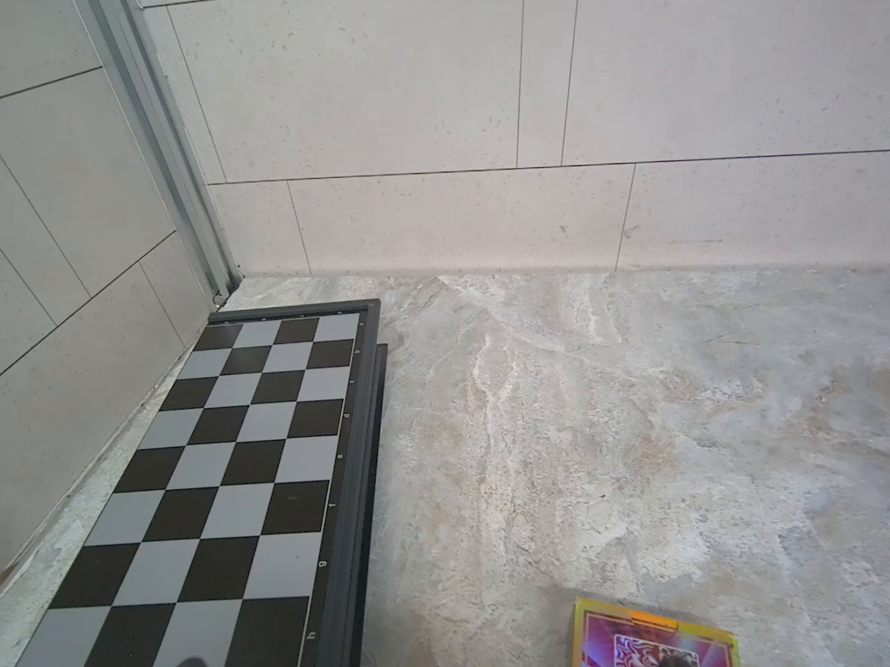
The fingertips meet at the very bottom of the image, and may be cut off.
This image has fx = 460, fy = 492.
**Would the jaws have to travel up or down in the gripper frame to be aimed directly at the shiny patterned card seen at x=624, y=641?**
It's down.

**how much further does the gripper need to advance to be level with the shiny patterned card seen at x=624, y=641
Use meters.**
That'd be 0.052 meters.

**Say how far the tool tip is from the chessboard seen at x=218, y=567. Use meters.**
Something like 0.133 meters.

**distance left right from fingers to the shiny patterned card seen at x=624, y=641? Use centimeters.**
My estimate is 6.8 centimeters to the right.

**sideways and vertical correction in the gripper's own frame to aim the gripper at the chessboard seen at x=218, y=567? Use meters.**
Shift 0.092 meters to the left and 0.055 meters down.

